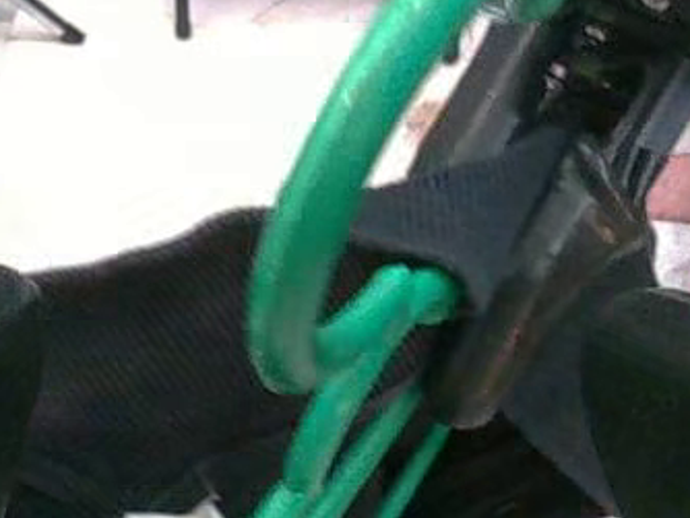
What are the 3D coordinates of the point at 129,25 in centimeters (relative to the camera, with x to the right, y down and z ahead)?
(-31.4, -33.9, 119.6)

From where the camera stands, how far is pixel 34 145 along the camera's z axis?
1.086m

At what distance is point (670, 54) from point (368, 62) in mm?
100

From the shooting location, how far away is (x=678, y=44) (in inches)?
5.93

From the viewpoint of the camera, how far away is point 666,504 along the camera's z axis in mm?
87

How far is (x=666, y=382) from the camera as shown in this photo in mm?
86

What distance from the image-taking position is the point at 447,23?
0.240 feet

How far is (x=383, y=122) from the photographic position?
73 millimetres

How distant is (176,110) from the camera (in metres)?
1.100

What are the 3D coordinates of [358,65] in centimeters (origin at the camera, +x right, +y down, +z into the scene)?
(0.1, -1.6, 7.1)

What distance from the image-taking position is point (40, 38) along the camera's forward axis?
119.9cm

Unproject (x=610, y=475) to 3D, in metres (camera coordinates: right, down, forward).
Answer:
(0.030, 0.025, 0.098)

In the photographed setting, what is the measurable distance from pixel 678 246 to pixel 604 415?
0.923 meters

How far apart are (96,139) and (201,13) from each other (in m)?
0.257

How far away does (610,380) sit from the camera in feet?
0.315
